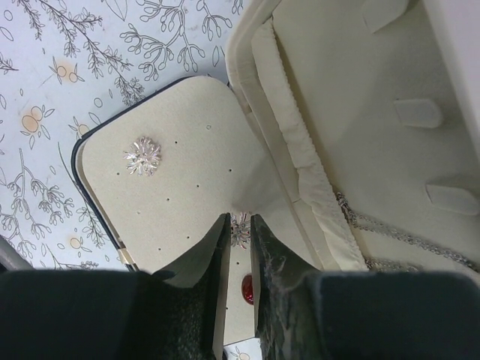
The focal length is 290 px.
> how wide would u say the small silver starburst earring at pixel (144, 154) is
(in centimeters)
Around 2 centimeters.
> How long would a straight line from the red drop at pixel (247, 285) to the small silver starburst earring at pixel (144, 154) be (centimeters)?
Around 9 centimeters.
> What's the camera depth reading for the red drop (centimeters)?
Around 17 centimeters.
